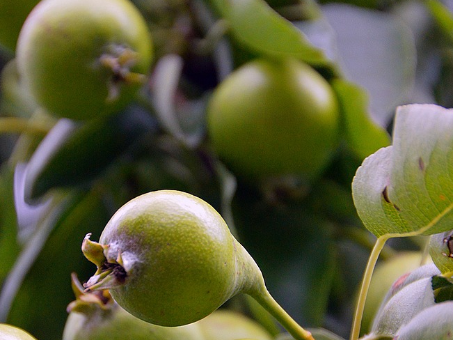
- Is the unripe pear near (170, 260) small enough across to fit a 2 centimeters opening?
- Nope
